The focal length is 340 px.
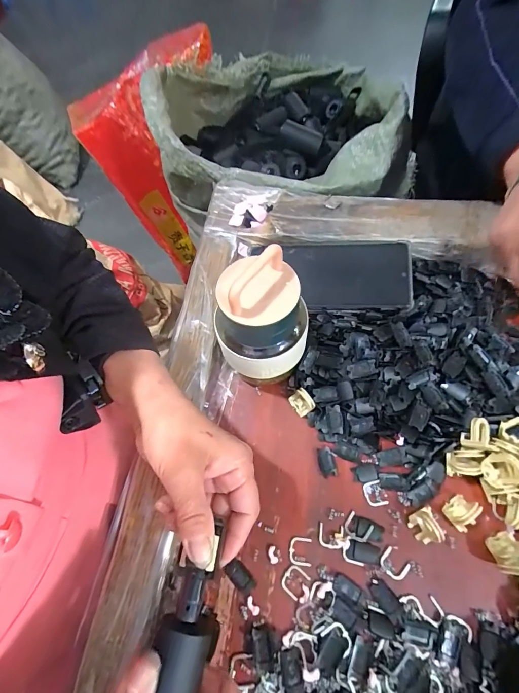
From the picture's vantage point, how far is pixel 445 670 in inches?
8.73

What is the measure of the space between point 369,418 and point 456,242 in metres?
0.203

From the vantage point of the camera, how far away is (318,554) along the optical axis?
25.9cm

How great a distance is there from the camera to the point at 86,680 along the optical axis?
22.1cm

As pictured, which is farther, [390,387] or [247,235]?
[247,235]

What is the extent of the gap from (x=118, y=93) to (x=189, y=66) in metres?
0.313

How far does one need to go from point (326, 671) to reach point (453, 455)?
17.7cm

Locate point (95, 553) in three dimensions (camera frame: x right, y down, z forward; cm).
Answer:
(-13.1, 16.6, 26.9)

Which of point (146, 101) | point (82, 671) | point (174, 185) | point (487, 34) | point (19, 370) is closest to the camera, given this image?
point (19, 370)

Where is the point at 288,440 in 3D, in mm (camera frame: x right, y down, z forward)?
(26, 84, 301)

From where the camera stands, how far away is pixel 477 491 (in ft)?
0.882

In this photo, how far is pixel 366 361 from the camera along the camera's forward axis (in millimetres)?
292

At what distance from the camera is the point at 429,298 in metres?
0.328

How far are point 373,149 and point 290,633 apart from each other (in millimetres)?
499

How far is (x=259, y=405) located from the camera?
318 millimetres

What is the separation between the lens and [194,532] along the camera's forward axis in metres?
0.194

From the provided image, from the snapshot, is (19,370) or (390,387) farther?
(390,387)

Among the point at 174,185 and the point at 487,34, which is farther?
the point at 174,185

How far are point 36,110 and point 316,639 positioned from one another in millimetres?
1943

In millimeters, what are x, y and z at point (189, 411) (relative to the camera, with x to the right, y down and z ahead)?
(-47, 43, 226)

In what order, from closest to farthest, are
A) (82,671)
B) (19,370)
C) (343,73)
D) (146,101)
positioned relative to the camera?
(19,370) → (82,671) → (146,101) → (343,73)

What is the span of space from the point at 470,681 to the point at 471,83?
63.1cm

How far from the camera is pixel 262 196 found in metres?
0.405
